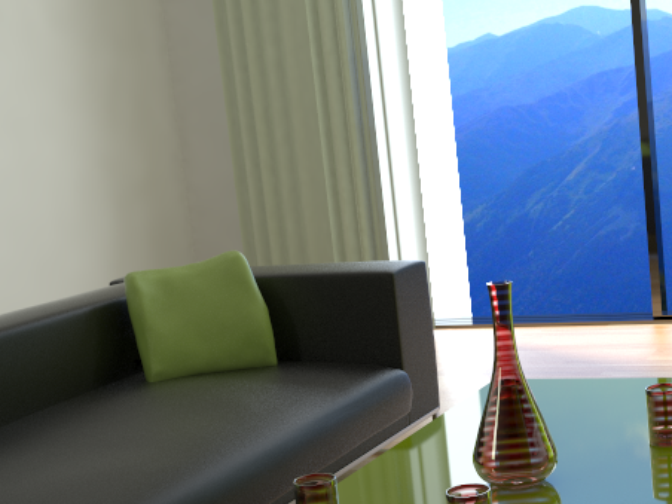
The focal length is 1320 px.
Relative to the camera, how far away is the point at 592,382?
3329 millimetres

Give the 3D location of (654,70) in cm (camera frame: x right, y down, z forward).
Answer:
(286, -163, 1171)

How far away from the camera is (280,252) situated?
6.59 meters

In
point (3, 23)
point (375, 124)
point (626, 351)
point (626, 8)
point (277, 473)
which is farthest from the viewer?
point (626, 8)

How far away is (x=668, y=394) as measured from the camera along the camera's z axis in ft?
8.72

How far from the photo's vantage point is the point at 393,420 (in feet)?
12.3

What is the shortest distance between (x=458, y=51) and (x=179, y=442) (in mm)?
9119

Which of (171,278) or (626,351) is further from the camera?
(626,351)

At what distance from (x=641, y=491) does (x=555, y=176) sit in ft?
32.1

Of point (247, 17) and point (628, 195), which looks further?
point (628, 195)

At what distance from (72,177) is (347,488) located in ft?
12.4

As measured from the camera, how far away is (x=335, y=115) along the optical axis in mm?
6319

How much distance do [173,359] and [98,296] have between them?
31cm

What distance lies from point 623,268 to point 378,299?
28.0ft

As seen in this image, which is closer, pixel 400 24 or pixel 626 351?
pixel 626 351

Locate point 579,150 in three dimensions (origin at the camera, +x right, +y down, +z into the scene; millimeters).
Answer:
(2220, -927, 11955)

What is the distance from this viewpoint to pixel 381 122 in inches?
246

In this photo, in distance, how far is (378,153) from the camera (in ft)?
20.5

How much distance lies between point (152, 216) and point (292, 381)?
3.14m

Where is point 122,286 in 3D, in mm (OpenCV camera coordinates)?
(-651, 108, 4147)

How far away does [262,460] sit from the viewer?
3.08 m

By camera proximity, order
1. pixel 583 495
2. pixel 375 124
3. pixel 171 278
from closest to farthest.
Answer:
pixel 583 495
pixel 171 278
pixel 375 124

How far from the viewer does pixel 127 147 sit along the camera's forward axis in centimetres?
651
